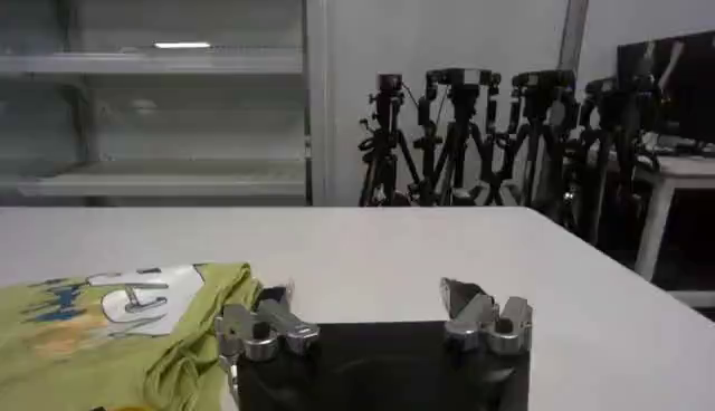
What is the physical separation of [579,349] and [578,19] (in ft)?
5.85

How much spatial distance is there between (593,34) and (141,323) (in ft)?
6.52

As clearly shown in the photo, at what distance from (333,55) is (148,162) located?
2.856 ft

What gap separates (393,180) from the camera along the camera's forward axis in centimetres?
117.8

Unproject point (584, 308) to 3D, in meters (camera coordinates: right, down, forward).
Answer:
(0.225, 0.097, 0.371)

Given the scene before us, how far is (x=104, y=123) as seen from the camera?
1449 millimetres

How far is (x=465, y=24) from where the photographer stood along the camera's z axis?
1.60 metres

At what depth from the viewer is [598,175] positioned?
1.26m

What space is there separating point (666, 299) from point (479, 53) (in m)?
1.50

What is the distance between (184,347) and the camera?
0.951ft

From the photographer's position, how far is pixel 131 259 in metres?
0.48

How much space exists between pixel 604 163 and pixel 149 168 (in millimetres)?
1613

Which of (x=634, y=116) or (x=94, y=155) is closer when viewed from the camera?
(x=634, y=116)

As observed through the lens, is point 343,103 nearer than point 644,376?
No

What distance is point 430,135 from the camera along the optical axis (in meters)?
1.25

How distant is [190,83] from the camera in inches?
55.84

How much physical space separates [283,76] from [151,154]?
2.052ft

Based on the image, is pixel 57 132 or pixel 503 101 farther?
pixel 503 101

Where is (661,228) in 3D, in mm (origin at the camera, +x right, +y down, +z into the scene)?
(1002, 52, 1222)

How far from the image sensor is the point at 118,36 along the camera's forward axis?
4.586 feet

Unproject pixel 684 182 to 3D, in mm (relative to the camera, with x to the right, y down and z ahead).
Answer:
(1019, -95, 1156)

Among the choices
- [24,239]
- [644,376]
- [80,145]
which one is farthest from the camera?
[80,145]

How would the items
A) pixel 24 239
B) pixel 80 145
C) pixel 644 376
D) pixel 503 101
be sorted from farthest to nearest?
1. pixel 503 101
2. pixel 80 145
3. pixel 24 239
4. pixel 644 376
